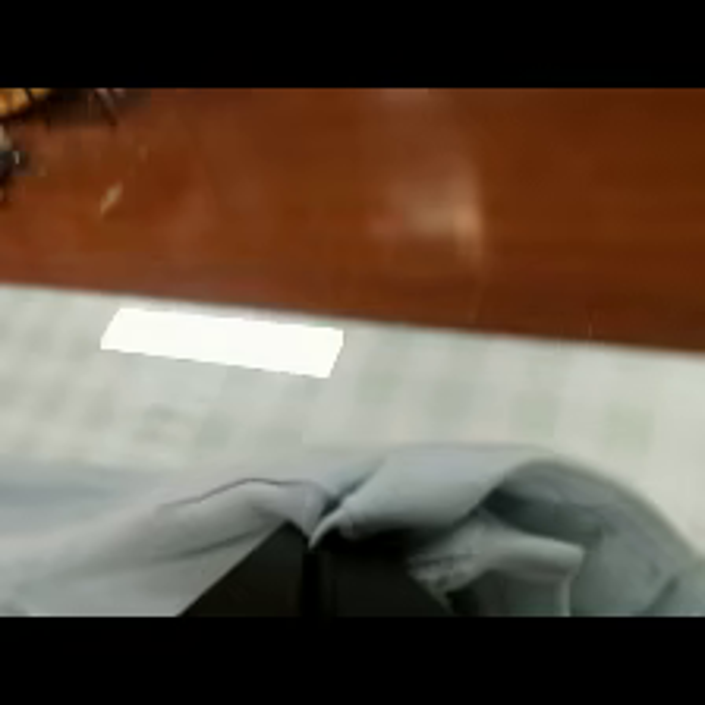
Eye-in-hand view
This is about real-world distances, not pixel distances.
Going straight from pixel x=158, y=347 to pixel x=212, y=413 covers 14cm.
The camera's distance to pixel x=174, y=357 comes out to 84cm.
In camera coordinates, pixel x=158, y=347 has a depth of 85cm.
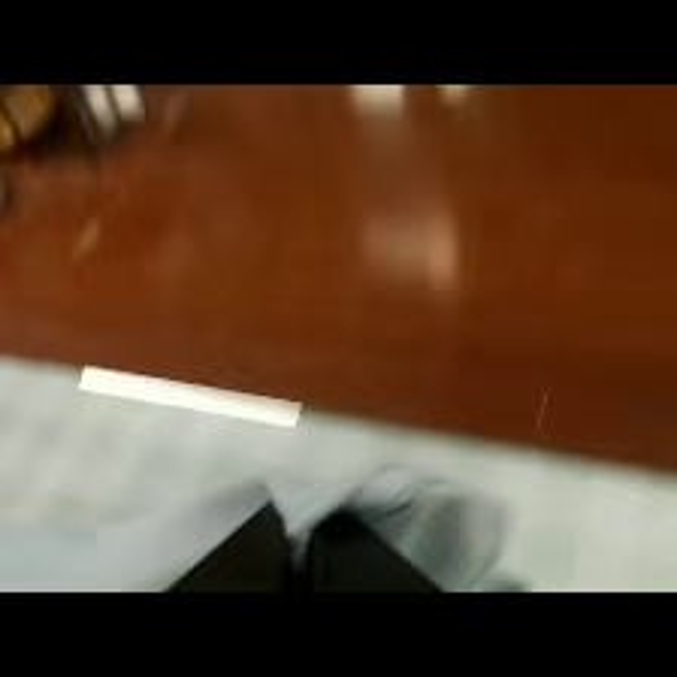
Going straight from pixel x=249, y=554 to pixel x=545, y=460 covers 53cm.
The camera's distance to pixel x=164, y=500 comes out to 70cm.
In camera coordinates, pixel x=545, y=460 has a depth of 62cm.
